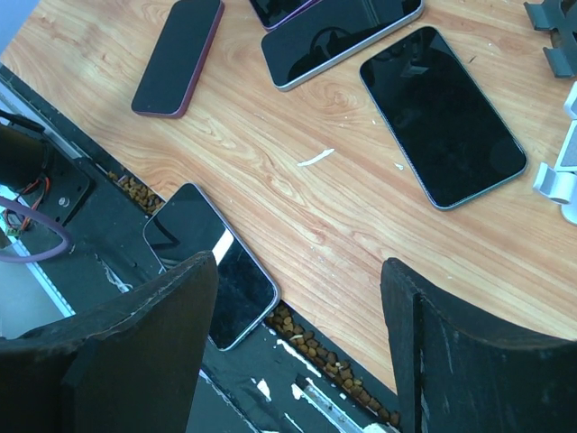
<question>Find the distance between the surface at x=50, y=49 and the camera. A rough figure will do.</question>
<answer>0.55m</answer>
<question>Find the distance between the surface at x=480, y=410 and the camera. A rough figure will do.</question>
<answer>0.06m</answer>
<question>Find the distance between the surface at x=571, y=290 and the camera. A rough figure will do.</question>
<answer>0.23m</answer>
